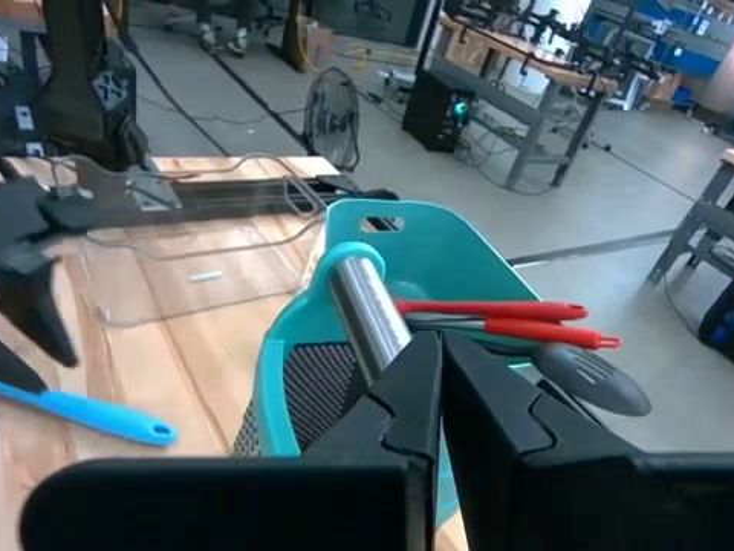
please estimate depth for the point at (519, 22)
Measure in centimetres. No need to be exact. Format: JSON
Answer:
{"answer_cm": 352}
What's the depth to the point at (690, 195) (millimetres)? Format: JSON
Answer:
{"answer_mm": 4241}
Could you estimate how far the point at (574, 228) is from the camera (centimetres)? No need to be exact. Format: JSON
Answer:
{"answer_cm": 313}
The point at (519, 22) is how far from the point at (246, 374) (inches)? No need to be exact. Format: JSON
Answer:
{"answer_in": 150}
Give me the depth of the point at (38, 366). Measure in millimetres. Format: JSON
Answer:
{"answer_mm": 440}
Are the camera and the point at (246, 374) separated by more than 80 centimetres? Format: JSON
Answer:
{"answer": false}
